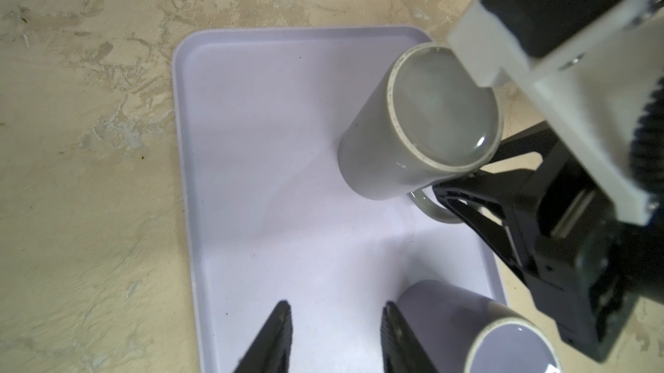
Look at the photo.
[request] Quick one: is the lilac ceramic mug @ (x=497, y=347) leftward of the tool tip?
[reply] no
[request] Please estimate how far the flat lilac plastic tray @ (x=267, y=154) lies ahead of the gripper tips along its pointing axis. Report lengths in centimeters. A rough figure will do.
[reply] approx. 15 centimeters
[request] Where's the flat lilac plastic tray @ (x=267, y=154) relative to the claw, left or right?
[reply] left
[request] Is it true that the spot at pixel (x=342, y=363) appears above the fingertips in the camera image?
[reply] no
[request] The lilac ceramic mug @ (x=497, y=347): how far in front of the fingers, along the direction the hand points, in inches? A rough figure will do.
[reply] approx. 1 inch
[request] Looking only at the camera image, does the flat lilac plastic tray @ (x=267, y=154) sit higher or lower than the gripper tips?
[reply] higher
